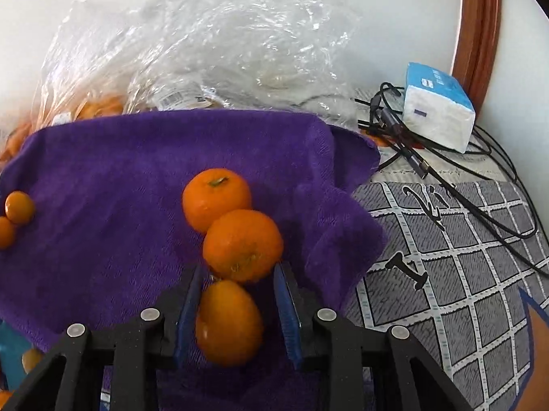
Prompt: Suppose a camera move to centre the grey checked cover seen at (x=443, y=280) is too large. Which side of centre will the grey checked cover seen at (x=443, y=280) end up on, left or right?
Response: Left.

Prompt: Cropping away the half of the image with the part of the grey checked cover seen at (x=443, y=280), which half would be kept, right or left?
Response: Left.

